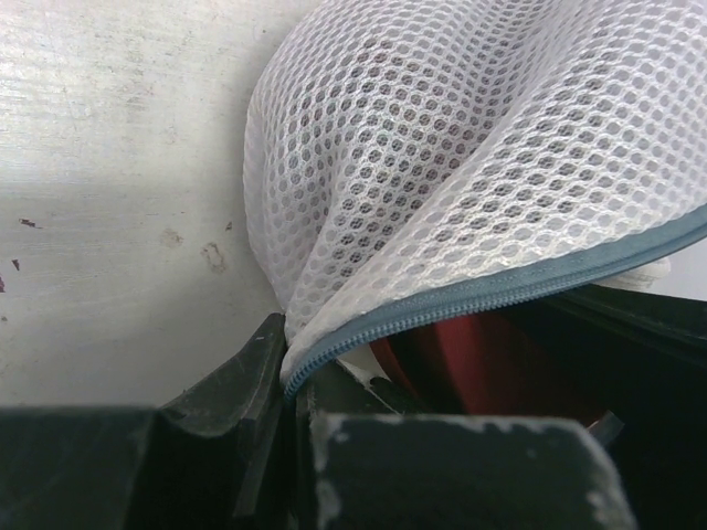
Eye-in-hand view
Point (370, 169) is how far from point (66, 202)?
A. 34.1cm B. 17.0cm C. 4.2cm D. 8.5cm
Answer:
D
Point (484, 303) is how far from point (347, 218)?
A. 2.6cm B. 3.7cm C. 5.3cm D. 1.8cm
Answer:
B
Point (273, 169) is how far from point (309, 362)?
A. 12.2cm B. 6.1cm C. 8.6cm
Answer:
B
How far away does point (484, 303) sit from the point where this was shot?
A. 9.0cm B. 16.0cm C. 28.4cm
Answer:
A
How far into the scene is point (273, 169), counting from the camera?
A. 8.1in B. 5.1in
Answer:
B
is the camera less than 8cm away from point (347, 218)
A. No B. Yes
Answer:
A
